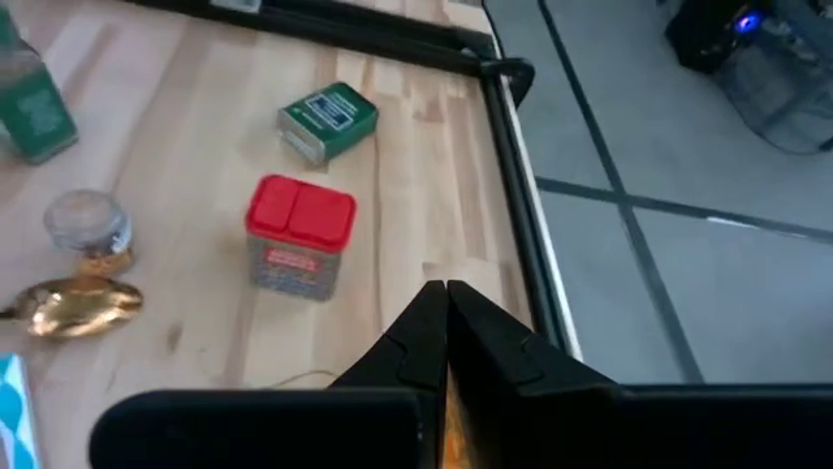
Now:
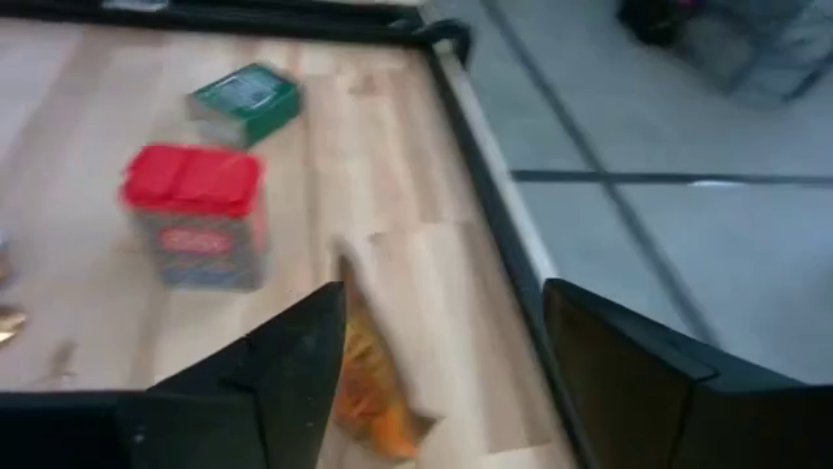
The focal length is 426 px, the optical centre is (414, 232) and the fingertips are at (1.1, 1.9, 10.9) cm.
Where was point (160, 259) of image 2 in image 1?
[258, 267]
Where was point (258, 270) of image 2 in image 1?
[333, 286]
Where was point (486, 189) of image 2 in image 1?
[527, 235]
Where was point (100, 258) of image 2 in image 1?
[203, 254]
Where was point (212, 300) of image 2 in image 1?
[291, 304]
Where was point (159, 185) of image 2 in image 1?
[277, 218]
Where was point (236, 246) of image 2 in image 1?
[323, 269]
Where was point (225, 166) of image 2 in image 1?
[330, 205]
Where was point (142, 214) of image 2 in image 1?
[257, 236]
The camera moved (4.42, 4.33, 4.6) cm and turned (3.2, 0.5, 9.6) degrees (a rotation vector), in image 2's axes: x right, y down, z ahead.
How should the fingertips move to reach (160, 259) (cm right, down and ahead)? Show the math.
Match in image 1: (258, 267)
Lens distortion: small
With the camera's turn undone = (258, 267) rotated by (-3.2, -0.5, -9.6) degrees = (263, 317)
Shift in x = 263 − 160 = 103 px
Pixels from centre = 263 − 414 = -151 px
Depth = (focal length × move right − pixels from centre × move ahead) ÷ shift = (426 × 4.42 − (-151) × 4.6) ÷ 103 = (1882.92 − (-694.6)) ÷ 103 = 2577.52 ÷ 103 = 25.0 cm
Right of the camera ≈ -15.1 cm
Down from the camera ≈ 1.6 cm
Offset = (right, down, depth) − fingertips = (-15.1, 1.6, 25.0) − (1.1, 1.9, 10.9) = (-16.2, -0.3, 14.1) cm
Would the fingertips close on that exact spot? no
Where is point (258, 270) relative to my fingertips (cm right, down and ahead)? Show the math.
Match in image 1: (333, 286)
Lens distortion: small
With the camera's turn undone = (333, 286) rotated by (-3.2, -0.5, -9.6) degrees = (341, 324)
Shift in x = 341 − 258 = 83 px
Pixels from centre = 341 − 414 = -73 px
Depth = (focal length × move right − pixels from centre × move ahead) ÷ shift = (426 × 4.42 − (-73) × 4.6) ÷ 83 = (1882.92 − (-335.8)) ÷ 83 = 2218.72 ÷ 83 = 26.7 cm
Right of the camera = (x − centre x) × depth ÷ focal length = (258 − 414) × 26.7 ÷ 426 = -9.8 cm
Down from the camera = (y − centre y) × depth ÷ focal length = (270 − 232) × 26.7 ÷ 426 = 2.4 cm
Offset = (right, down, depth) − fingertips = (-9.8, 2.4, 26.7) − (1.1, 1.9, 10.9) = (-10.9, 0.5, 15.8) cm
Would the fingertips close on that exact spot? no
